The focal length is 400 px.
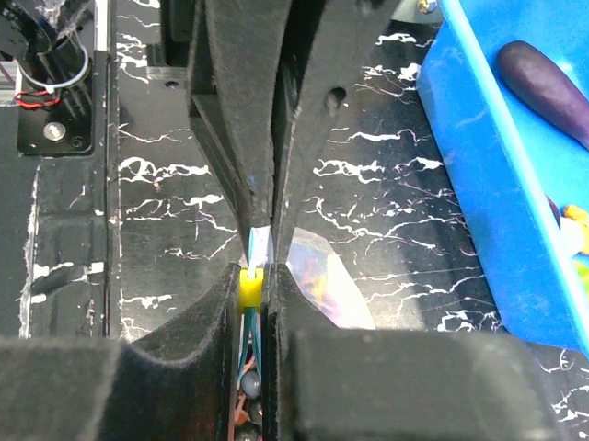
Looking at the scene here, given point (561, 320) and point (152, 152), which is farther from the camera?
point (152, 152)

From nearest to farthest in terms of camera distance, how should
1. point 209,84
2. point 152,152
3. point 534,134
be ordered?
1. point 209,84
2. point 152,152
3. point 534,134

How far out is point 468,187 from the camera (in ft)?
1.42

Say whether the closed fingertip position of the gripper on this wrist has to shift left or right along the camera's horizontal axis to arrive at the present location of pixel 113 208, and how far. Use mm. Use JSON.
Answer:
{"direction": "left", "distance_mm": 162}

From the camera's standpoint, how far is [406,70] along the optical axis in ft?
1.66

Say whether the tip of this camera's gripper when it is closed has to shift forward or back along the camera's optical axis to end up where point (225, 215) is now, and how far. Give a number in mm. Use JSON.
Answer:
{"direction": "forward", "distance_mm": 252}

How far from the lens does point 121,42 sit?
0.43m

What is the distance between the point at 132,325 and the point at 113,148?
0.588ft

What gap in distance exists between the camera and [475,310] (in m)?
0.43

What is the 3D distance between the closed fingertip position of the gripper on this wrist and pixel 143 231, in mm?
266

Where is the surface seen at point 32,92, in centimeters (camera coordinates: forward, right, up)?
(38.3, -26.1, 12.8)

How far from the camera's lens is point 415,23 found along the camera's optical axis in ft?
1.75

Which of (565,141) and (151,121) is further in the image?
(565,141)

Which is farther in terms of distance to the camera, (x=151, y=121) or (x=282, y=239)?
(x=151, y=121)

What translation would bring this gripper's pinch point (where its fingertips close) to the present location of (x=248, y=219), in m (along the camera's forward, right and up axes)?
(0.003, -0.002, 0.019)

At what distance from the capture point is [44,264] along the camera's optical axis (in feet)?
1.15

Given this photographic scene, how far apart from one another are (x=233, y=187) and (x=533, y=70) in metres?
0.48

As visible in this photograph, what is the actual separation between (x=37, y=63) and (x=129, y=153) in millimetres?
110

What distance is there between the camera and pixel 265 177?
5.54 inches

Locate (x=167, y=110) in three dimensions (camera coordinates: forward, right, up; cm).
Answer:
(42.2, -13.7, 11.8)

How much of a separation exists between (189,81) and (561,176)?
0.51m

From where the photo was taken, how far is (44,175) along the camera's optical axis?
375 mm

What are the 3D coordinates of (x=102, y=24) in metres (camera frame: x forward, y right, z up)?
(0.434, -0.215, 0.219)

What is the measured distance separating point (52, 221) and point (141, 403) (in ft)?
1.27

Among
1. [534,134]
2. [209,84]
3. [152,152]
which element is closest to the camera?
[209,84]

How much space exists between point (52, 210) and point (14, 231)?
3.7 centimetres

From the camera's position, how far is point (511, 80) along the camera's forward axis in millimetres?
505
